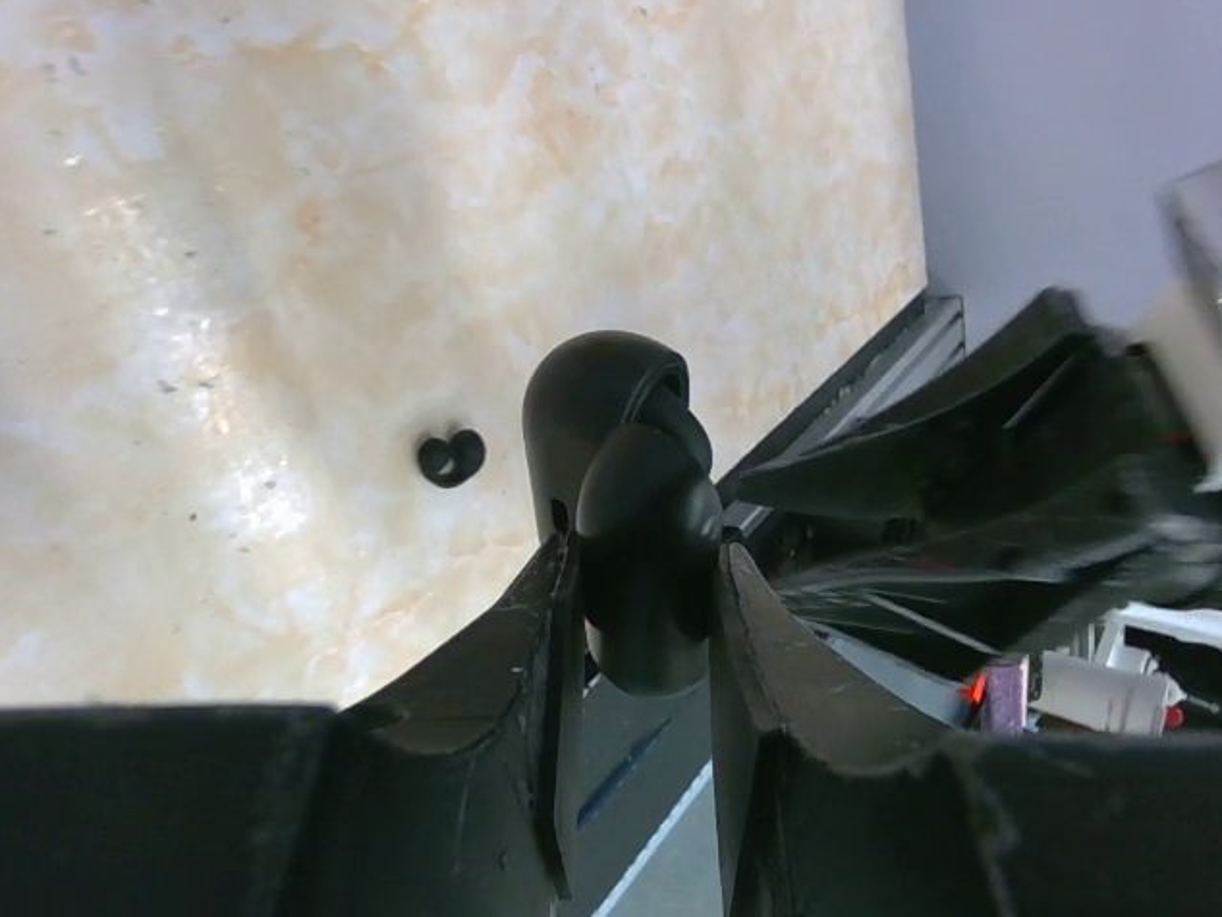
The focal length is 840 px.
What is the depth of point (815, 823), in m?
0.053
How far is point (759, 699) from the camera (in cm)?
8.3
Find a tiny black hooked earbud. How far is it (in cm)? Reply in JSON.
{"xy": [446, 458], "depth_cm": 32.5}
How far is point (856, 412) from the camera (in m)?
0.620
